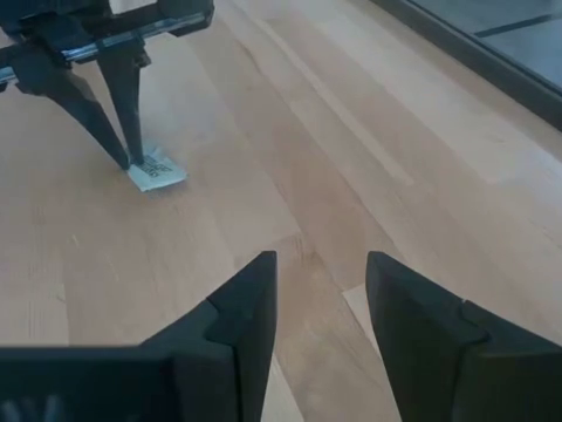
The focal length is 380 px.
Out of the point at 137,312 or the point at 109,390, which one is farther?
the point at 137,312

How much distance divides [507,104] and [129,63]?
319 millimetres

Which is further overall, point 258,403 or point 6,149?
point 6,149

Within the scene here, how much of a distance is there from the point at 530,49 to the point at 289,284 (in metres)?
2.85

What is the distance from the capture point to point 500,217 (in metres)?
0.25

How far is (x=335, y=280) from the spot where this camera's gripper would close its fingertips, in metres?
0.12

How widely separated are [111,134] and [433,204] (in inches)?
9.03

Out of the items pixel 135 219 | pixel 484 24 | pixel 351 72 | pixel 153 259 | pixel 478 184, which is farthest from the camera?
pixel 484 24

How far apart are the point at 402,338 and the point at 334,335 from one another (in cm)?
12.6

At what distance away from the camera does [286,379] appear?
187 mm

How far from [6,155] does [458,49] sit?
1.383 ft

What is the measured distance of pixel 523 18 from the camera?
262.4cm

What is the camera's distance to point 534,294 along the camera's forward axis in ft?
0.71

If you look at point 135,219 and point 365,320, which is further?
point 135,219

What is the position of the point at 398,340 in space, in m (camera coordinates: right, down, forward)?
(0.026, 0.028, 0.082)

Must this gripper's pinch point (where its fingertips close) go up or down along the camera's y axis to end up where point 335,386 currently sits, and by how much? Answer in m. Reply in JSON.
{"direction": "down", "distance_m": 0.067}

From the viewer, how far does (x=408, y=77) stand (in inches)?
14.42

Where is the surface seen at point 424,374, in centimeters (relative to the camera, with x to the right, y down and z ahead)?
(2.7, 3.1, 7.1)

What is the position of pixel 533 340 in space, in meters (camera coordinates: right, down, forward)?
(0.040, 0.021, 0.059)

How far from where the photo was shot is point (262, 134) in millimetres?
308

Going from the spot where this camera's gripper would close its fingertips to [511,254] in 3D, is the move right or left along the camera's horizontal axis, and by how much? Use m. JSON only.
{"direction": "right", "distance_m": 0.131}

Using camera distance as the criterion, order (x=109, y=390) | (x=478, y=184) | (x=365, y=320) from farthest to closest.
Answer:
(x=478, y=184) > (x=365, y=320) > (x=109, y=390)

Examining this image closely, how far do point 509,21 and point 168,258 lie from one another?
10.443ft

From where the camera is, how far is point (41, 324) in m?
0.20

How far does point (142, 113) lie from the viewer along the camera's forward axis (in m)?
0.33

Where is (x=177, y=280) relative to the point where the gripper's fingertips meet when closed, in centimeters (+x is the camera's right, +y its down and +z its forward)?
(-7.4, 2.1, 11.3)

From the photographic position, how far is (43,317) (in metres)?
0.21
